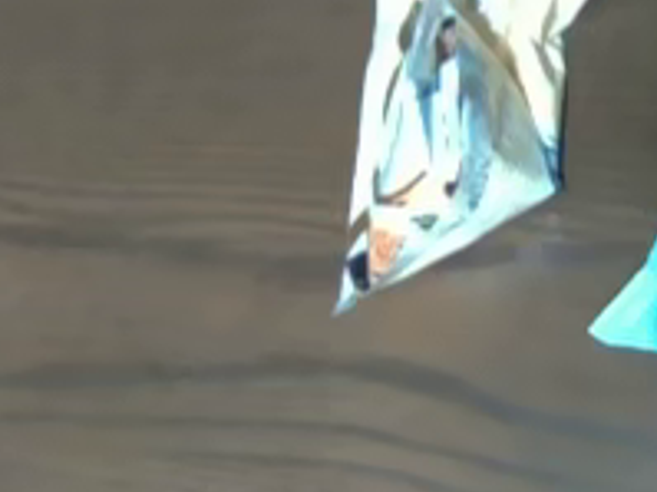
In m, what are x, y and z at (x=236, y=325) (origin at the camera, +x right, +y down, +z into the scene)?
(-0.035, 0.032, 0.448)

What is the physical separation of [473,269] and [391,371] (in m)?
0.050

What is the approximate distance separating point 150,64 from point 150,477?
179 millimetres

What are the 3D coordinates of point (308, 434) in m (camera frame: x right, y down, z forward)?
(-0.006, 0.072, 0.420)

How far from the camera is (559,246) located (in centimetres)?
38.5

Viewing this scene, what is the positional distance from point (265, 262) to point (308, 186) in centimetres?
3.5

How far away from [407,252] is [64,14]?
0.780ft

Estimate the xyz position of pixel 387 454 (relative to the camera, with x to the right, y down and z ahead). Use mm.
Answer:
(23, 77, 401)

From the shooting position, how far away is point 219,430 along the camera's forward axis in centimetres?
44.1

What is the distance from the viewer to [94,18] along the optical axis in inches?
20.70

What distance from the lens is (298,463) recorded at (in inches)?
16.52

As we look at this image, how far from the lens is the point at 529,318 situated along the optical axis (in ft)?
1.262

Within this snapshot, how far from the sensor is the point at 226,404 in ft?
1.451

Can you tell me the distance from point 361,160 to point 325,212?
0.083 ft

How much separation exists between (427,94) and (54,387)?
218 mm

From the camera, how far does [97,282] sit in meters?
0.489

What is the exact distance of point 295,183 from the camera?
1.476 ft

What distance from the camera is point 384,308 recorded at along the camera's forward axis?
41.6 cm
